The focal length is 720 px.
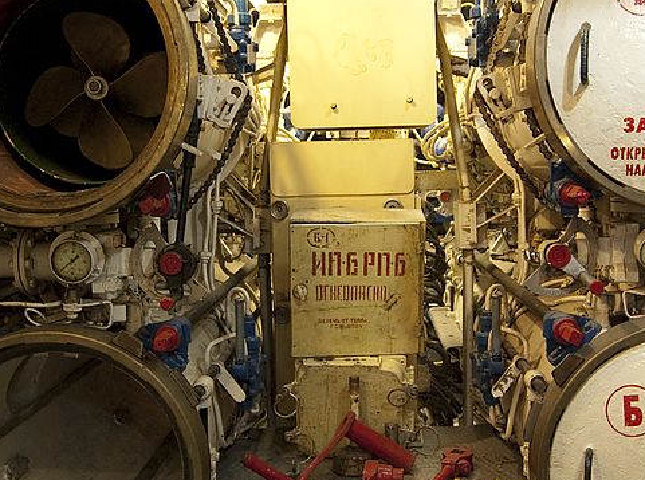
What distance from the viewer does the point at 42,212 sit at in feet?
8.16

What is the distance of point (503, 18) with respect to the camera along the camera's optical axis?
3.34 meters

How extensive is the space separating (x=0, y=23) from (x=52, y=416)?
1.75 meters

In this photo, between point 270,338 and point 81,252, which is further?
point 270,338

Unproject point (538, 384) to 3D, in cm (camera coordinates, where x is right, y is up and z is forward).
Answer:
(81, -54, 264)

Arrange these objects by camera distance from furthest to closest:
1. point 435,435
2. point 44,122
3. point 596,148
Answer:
point 435,435 > point 44,122 > point 596,148

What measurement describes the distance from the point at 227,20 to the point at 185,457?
7.14 ft

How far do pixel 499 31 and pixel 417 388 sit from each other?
1.71 meters

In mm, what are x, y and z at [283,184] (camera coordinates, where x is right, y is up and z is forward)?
(-205, 293, 3873)

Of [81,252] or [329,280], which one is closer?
[81,252]

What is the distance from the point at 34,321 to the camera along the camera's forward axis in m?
2.63

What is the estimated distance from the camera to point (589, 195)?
2.63m

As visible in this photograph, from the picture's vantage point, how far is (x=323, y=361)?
3293 millimetres

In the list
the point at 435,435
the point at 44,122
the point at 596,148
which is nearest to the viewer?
the point at 596,148

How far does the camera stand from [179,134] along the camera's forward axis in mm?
2446

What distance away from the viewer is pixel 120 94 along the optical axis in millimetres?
3014

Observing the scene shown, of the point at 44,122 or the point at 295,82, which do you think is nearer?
the point at 44,122

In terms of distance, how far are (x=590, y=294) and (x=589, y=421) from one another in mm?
515

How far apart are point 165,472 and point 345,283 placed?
1.20 m

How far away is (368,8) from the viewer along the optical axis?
12.6 feet

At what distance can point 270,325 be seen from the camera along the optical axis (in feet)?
12.9

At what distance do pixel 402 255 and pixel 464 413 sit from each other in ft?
4.07

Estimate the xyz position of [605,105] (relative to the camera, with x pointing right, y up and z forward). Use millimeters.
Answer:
(984, 466, 2488)
